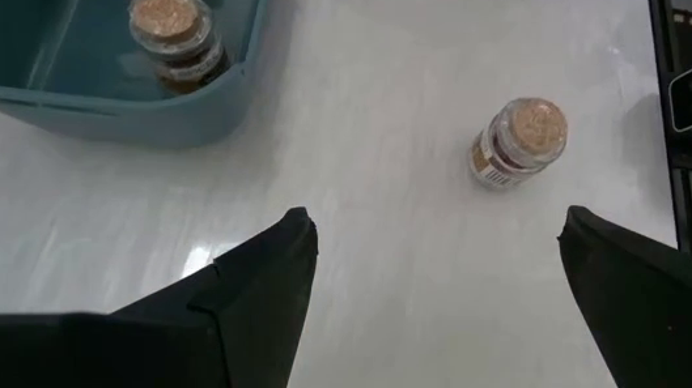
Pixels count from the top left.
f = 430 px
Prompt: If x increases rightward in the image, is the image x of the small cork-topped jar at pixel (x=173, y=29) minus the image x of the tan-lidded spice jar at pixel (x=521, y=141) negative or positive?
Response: Negative

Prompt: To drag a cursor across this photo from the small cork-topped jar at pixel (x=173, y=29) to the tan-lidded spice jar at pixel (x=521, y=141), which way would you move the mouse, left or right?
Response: Right

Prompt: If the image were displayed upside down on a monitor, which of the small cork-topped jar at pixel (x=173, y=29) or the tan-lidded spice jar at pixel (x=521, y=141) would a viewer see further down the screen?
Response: The small cork-topped jar

